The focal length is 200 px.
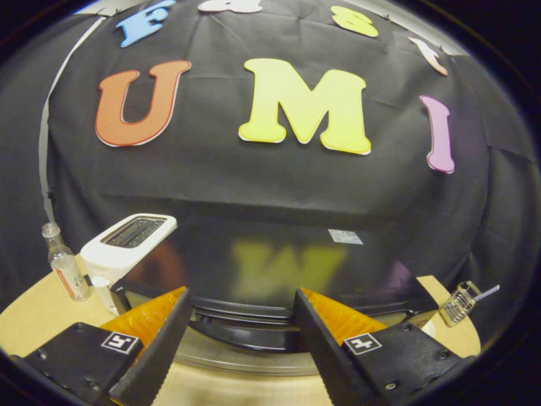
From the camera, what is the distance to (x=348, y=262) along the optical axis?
0.227m

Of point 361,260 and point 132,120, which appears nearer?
point 361,260

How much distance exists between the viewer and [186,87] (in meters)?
0.435

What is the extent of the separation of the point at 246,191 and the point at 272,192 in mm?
63

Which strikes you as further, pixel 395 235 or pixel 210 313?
pixel 395 235

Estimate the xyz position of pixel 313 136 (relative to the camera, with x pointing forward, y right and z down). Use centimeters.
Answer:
(50.2, 11.7, -19.8)

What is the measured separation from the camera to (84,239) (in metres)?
0.446

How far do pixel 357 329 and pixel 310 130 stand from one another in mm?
514

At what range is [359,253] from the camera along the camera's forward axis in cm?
25.5

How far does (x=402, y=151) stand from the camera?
49.7 centimetres

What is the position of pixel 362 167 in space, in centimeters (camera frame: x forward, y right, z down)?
(51.2, 25.4, -11.2)

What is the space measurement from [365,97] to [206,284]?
0.650 meters

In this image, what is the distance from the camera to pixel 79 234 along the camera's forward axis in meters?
0.438

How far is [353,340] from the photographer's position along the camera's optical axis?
0.065 metres

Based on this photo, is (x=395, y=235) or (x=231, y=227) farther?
(x=395, y=235)

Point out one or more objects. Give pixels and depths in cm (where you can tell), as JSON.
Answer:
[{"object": "pale wooden tabletop", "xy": [31, 319]}, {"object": "oven", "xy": [278, 268], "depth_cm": 20.6}, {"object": "dark handle bar", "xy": [240, 334]}, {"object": "white toaster", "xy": [127, 243], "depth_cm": 25.4}, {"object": "small clear bottle", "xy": [66, 268]}]

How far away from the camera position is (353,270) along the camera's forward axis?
0.210 m

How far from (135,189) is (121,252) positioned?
0.305 metres
